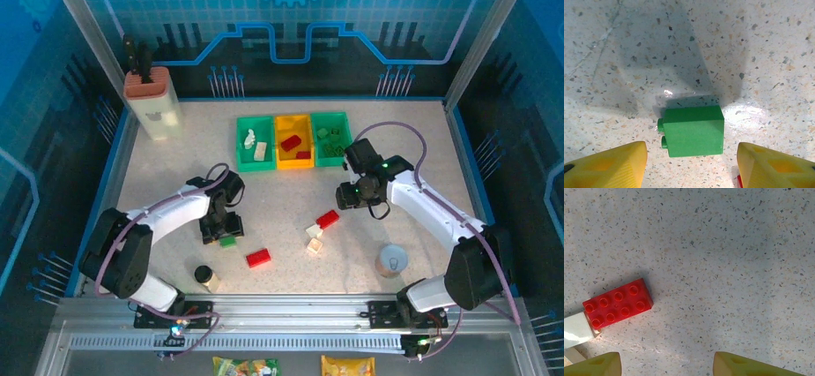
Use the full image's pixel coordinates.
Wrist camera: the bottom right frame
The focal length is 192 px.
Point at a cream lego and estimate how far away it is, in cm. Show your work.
Pixel: (572, 329)
Edges: (571, 316), (581, 343)
Size in pixels = √((581 - 571)² + (343 - 316)²) = 29 px
Real size ≈ 3.1 cm
Distance from the camera = focal length × real size / size in pixels = 192 × 3.1 / 29 = 20.5 cm
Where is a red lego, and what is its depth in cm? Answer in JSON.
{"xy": [618, 303], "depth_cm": 18.8}
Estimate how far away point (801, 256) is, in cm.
18.7
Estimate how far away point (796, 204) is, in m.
0.180
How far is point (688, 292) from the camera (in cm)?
20.0
